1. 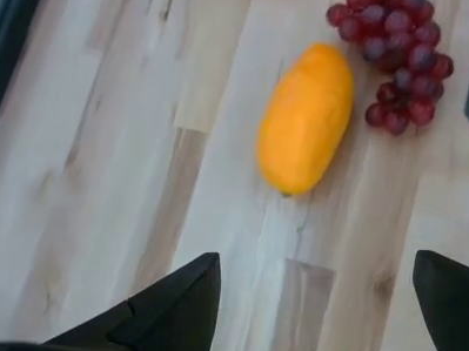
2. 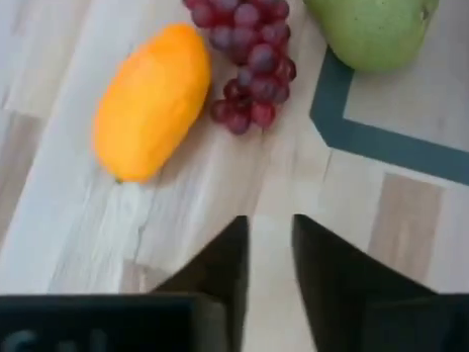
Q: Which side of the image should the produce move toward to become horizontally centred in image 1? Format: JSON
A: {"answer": "left"}
